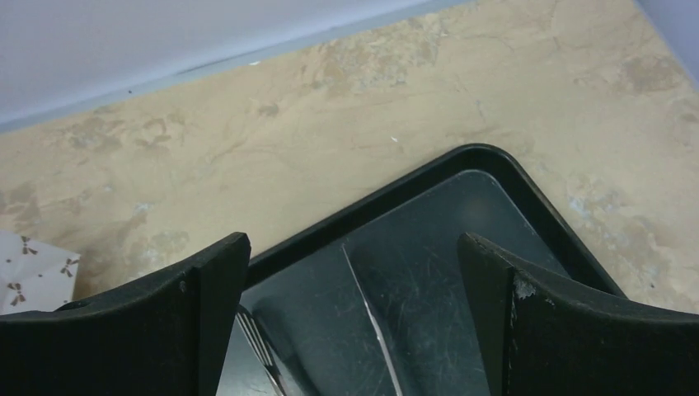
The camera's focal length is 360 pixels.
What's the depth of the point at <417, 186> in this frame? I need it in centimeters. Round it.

The depth is 32 centimeters.

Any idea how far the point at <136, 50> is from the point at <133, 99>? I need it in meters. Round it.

Straight line: 0.05 meters.

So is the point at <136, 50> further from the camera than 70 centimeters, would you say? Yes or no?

No.

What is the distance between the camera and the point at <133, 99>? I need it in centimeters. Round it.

40 centimeters, roughly.

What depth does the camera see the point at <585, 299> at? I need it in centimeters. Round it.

Maybe 8 centimeters.

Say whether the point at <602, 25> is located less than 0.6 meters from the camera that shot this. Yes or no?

Yes.

